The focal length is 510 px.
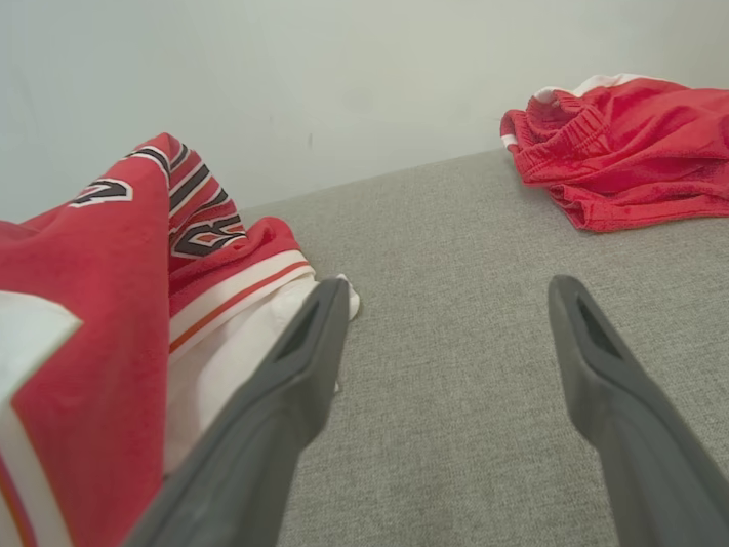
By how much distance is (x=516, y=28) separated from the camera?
0.49 m

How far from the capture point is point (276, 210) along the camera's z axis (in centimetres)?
41.7

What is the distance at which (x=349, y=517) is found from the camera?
0.17 metres

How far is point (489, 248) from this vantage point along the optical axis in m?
0.27

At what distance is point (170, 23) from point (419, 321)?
44.7 cm

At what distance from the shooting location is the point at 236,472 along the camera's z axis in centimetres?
7.0

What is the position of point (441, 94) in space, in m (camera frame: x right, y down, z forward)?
(0.083, -0.193, 0.534)

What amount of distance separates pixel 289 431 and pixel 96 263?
0.14 m

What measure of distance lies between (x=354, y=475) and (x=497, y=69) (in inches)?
18.18

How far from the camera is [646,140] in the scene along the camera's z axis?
25.3 cm

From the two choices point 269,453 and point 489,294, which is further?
point 489,294

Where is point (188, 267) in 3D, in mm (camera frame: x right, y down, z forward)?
(-81, -3, 255)

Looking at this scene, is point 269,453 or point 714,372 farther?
point 714,372

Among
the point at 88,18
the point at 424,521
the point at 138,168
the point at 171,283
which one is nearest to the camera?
the point at 424,521

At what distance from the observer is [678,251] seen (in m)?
0.22

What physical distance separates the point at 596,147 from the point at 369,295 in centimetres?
15.1

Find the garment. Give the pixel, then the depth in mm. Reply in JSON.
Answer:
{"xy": [96, 342], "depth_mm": 180}

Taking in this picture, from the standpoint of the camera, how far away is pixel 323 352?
0.09m
